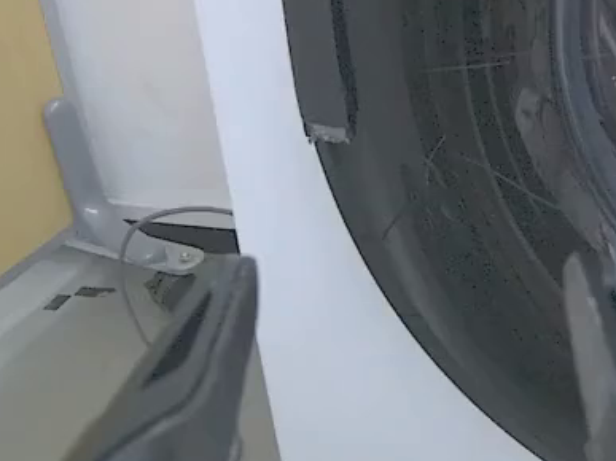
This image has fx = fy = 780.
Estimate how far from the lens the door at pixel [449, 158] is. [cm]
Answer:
31.3 centimetres.
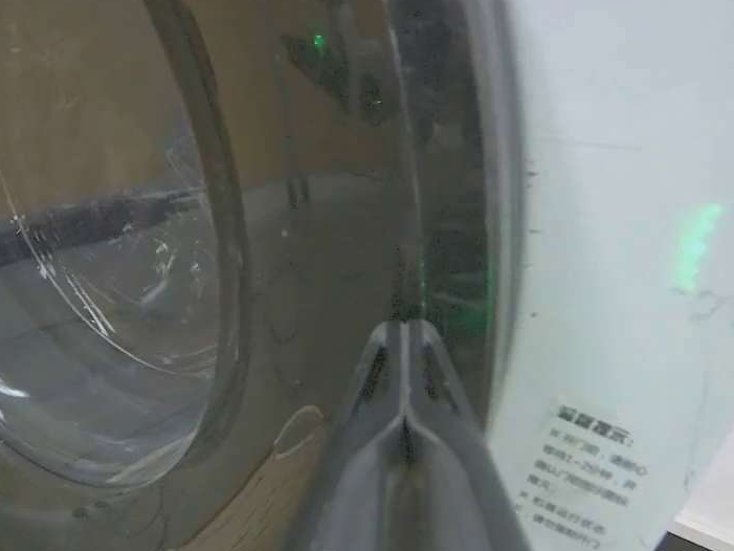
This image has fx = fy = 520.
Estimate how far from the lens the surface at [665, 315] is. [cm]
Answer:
12.5 centimetres.
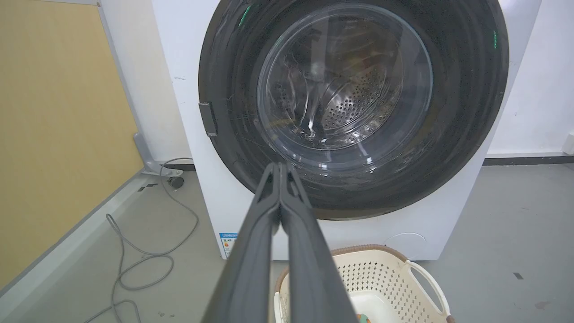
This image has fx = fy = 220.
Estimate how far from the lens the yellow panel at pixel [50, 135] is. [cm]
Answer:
64.8 centimetres.
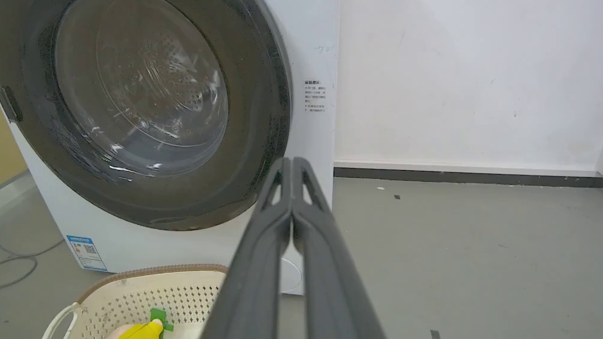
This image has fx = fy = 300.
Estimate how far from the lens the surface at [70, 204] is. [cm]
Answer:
58.2 centimetres.
